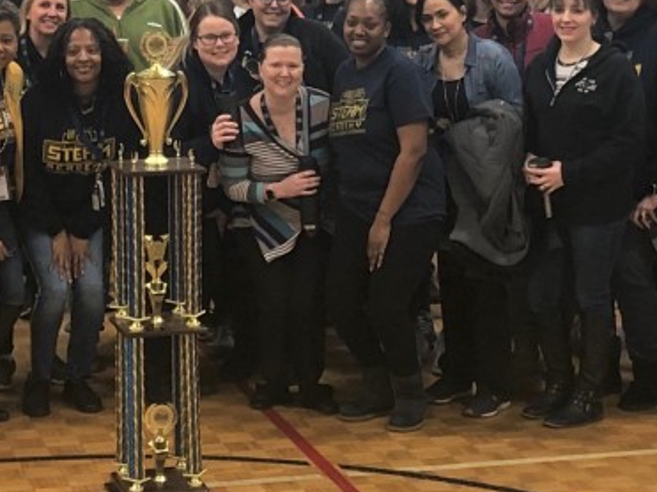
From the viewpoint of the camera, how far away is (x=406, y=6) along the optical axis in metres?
7.30

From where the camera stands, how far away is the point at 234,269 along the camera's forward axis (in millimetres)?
7303

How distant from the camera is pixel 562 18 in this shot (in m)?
6.50

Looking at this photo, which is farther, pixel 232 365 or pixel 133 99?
pixel 232 365

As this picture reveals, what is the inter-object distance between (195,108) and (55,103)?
52 centimetres

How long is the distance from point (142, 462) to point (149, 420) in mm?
132

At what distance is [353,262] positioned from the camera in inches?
265

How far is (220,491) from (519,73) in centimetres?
199

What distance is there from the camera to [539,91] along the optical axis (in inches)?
263

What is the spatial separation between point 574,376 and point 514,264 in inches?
20.1

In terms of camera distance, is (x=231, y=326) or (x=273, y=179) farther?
(x=231, y=326)

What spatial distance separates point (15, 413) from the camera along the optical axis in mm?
6926

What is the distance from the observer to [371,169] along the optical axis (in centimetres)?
662

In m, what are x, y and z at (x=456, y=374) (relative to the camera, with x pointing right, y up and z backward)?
(0.49, -0.49, -7.15)

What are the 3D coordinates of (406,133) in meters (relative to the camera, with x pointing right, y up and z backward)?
(0.27, 0.39, -6.50)

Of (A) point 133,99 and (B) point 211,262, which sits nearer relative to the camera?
(A) point 133,99

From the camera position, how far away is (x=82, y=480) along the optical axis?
5972 mm

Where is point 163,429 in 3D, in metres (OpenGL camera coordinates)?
(-0.51, -0.56, -5.71)

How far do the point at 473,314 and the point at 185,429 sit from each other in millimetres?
1637

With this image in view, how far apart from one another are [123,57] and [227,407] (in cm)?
138

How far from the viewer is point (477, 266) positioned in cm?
681
